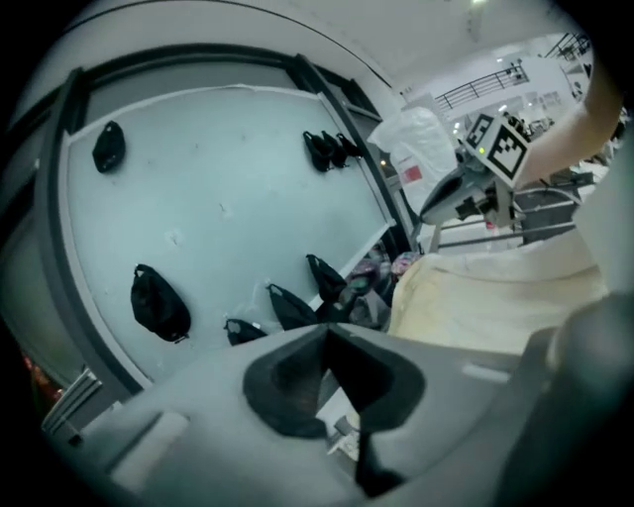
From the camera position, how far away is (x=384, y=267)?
1.164 meters

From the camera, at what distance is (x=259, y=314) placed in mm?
500

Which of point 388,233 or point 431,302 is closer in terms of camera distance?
point 431,302

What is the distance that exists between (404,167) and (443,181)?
401 millimetres

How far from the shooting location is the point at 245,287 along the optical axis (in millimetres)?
486

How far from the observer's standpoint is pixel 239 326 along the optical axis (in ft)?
1.409

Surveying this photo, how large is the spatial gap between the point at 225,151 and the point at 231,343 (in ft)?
2.359

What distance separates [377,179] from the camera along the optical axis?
3.447 feet

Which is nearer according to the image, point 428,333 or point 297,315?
point 428,333

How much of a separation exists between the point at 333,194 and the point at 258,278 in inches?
23.54

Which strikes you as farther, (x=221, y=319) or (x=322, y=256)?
(x=322, y=256)

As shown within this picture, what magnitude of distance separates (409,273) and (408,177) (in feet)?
1.513

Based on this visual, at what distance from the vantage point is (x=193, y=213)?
402 millimetres

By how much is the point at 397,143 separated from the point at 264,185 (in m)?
0.561

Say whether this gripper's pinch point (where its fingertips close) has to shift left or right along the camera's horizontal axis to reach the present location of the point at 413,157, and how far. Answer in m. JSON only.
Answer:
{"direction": "right", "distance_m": 0.326}

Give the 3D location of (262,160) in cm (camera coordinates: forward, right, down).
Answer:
(57.4, -27.2, -39.6)

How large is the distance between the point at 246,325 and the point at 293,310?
6.87 inches

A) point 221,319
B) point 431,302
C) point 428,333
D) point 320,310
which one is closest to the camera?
point 428,333

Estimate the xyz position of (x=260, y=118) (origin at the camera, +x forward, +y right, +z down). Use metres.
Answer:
(0.579, -0.324, -0.673)

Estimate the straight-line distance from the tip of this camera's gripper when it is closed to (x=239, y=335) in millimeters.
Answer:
473

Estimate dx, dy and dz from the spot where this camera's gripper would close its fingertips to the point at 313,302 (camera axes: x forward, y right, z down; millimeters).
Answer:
(536, -54, 178)

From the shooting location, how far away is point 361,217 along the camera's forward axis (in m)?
0.954

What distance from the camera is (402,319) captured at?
0.221 metres

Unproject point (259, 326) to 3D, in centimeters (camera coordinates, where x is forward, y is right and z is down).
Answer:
(49.0, -23.8, 27.7)

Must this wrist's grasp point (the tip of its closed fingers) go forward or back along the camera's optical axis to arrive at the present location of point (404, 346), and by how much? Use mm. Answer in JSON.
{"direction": "back", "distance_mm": 45}

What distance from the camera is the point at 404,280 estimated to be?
0.964 feet

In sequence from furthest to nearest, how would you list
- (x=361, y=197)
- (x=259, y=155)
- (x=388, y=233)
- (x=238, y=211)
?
(x=388, y=233)
(x=361, y=197)
(x=259, y=155)
(x=238, y=211)
